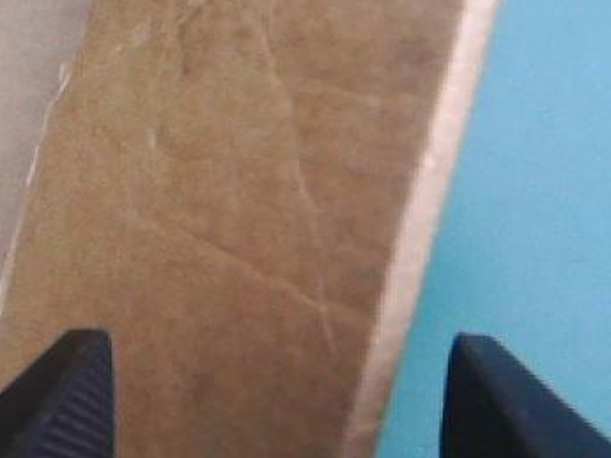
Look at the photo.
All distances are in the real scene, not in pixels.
Pixel (151, 16) lies at a distance from pixel (208, 89) of about 3.7 centimeters.
In this image, the depth of pixel (2, 20) is roughly 21.2 centimeters.
The distance from the camera to pixel (588, 402) exceeds that to pixel (208, 89) by 8.9 centimeters.
Pixel (151, 16) sits 16.6 centimeters from the camera.
